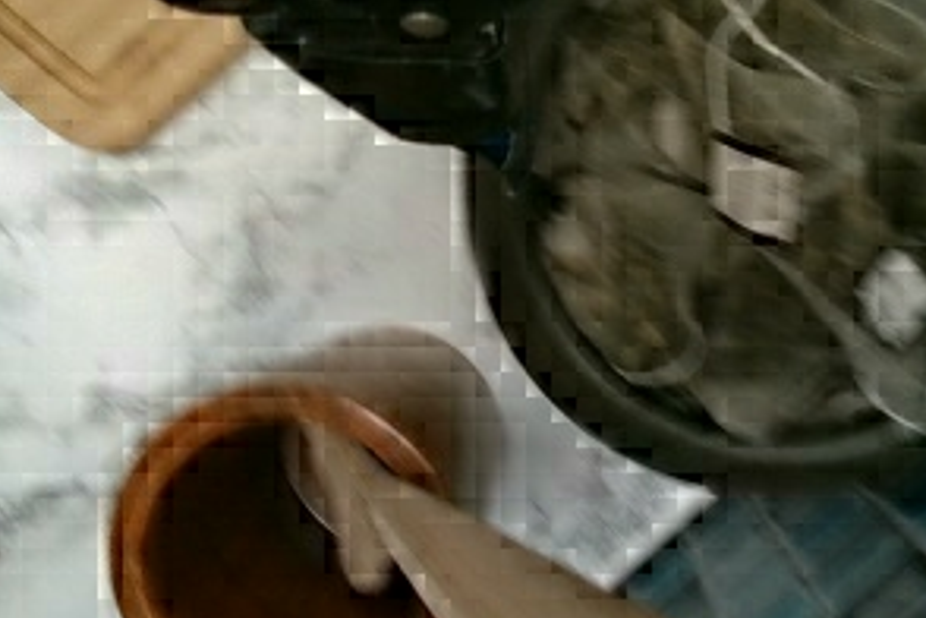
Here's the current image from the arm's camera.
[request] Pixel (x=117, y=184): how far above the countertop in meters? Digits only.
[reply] 0.000
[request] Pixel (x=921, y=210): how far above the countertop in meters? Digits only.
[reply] 0.137
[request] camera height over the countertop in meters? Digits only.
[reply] 0.383
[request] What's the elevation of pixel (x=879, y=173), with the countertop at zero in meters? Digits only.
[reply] 0.144
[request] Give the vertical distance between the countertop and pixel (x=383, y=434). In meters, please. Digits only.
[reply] 0.146
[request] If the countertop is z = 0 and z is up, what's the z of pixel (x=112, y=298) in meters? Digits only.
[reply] 0.000
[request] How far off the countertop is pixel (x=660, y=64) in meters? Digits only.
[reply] 0.133
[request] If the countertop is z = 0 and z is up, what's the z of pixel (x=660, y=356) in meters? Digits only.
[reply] 0.145
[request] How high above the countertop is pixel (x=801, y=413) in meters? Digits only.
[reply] 0.144
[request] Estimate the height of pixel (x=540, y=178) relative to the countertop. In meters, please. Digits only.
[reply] 0.140
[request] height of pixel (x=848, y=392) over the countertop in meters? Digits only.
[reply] 0.142
